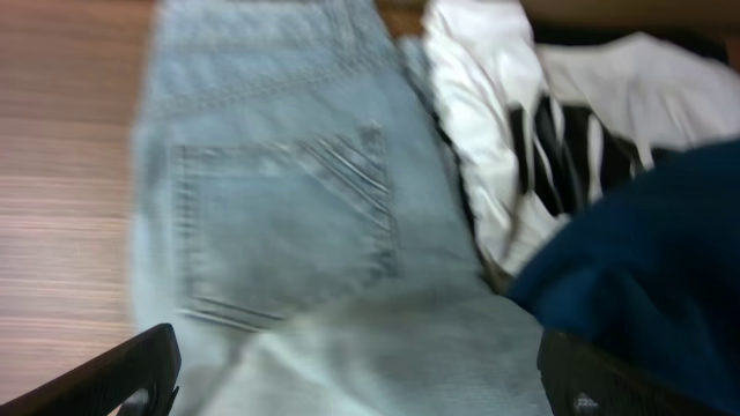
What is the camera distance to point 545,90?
23.7 cm

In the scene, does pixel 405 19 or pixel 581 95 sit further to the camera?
pixel 405 19

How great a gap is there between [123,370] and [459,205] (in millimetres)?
204

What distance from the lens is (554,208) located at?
231 mm

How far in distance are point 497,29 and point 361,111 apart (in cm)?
10.6

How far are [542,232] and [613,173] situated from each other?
0.193 feet

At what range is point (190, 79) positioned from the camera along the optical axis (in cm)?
26.3

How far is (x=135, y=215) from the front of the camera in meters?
0.240

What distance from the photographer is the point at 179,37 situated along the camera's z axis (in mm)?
270

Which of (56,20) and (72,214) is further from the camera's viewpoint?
(56,20)

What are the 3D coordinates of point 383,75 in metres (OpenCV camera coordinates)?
(0.012, -0.094, 0.268)

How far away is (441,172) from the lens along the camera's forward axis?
0.247 metres

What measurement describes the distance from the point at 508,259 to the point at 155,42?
0.286 meters

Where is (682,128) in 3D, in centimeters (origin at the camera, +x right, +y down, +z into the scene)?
(21.0, -5.2, 24.7)

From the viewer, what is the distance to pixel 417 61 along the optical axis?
0.880 ft

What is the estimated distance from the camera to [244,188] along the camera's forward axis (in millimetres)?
238

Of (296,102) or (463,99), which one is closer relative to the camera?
(463,99)

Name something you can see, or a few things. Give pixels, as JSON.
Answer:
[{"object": "dark blue garment", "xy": [648, 250]}]
